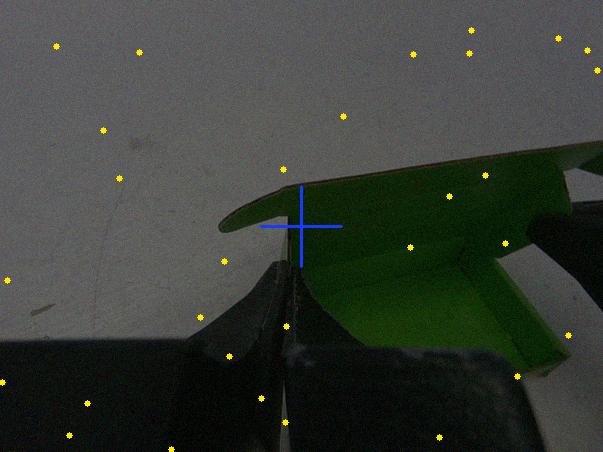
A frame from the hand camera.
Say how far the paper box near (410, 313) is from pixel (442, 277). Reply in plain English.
Somewhere around 1.3 in.
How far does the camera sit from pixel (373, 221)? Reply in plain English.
The camera is 6.4 in from pixel (373, 221).
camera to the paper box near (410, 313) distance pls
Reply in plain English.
That's 8.8 in.
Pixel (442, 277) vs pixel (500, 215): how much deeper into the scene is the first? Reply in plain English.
1.6 in.
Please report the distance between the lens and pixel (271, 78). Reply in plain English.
I'd estimate 13.0 in.
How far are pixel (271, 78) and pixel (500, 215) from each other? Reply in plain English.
Close to 8.7 in.
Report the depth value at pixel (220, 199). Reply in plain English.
About 10.1 in.
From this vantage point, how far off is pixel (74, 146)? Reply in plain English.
10.6 in.
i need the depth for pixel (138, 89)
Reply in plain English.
About 12.1 in from the camera.
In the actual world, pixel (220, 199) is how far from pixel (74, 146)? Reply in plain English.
It's about 4.5 in.
